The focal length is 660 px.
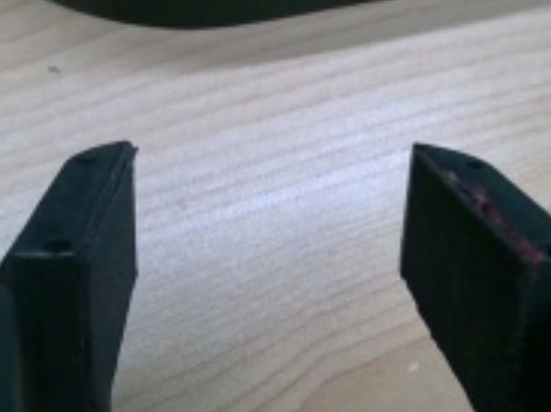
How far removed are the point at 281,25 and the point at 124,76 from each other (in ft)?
0.16

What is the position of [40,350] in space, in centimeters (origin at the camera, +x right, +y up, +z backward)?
(-2.7, -1.6, -7.3)

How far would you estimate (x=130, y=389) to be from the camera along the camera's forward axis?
131 mm

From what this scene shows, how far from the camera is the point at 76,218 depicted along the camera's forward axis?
7.8cm

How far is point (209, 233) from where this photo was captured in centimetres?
15.1

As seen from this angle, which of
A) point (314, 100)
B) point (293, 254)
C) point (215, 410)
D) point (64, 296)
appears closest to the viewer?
point (64, 296)

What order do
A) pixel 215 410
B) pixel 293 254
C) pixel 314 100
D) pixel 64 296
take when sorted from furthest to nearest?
pixel 314 100, pixel 293 254, pixel 215 410, pixel 64 296

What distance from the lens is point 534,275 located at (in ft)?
0.24

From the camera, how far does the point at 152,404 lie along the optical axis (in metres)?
0.13

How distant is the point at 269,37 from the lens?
0.597 feet

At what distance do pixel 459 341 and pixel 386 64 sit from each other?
0.374 ft

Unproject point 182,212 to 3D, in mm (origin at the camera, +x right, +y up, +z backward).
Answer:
(-22, -1, -152)

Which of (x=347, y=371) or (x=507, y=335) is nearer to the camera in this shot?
(x=507, y=335)

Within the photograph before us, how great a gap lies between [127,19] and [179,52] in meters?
0.02

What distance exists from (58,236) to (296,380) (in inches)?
3.14

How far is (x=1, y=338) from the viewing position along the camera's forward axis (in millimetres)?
62

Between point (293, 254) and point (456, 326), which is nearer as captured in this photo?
point (456, 326)

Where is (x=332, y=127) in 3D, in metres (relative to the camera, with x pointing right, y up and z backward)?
(0.014, 0.021, -0.173)

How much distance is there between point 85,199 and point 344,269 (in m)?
0.08

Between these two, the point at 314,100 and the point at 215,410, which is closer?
the point at 215,410

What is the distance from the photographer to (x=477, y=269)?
0.08 meters

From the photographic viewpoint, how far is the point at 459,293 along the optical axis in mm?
89
